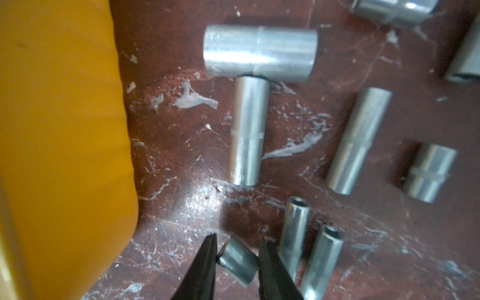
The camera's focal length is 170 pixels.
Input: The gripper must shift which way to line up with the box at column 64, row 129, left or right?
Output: Left
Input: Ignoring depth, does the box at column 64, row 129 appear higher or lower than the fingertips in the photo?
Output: Higher
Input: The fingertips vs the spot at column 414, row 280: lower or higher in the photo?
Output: Higher
